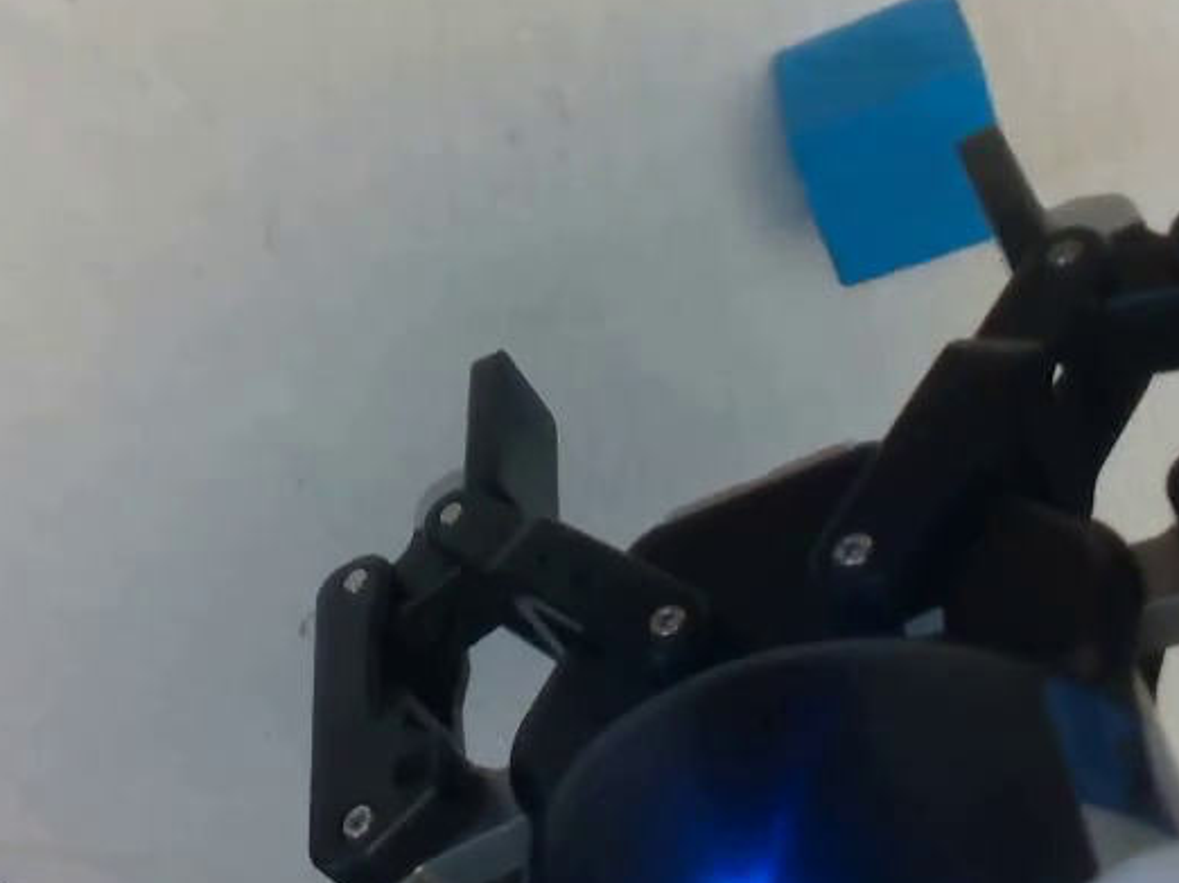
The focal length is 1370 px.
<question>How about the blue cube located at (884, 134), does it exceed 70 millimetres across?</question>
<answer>no</answer>
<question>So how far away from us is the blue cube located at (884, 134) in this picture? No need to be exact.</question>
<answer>around 34 centimetres</answer>
